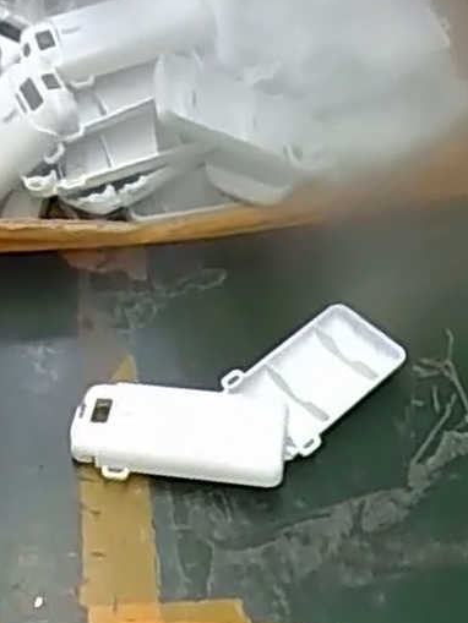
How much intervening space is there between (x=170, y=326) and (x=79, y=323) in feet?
0.149

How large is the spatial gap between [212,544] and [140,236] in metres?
0.154

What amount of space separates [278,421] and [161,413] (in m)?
0.053

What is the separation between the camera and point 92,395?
429 millimetres

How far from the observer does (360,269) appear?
1.595ft

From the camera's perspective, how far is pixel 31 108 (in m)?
0.448

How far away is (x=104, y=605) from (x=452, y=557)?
5.97 inches

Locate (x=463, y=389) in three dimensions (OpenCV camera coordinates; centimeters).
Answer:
(11.1, 3.9, 47.2)

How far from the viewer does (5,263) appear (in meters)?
0.495

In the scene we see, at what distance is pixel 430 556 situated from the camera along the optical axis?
1.360ft

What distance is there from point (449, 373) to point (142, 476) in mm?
163

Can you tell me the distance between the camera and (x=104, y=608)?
14.93 inches

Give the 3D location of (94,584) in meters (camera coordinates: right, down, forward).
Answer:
(-0.058, 0.113, 0.385)

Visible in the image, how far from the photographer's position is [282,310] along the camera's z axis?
0.462 meters

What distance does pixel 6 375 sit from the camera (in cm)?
44.8

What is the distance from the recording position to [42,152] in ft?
1.472

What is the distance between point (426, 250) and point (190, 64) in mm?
157

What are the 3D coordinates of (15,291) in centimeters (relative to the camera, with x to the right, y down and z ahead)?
(-11.3, -1.0, 48.5)
